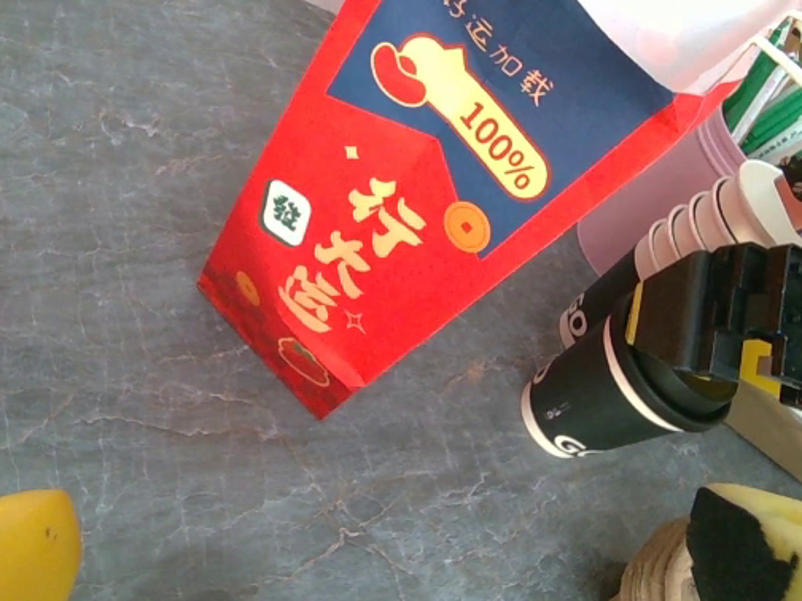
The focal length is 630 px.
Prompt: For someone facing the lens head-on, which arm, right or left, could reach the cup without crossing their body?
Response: left

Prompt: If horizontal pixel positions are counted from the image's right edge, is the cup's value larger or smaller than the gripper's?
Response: smaller

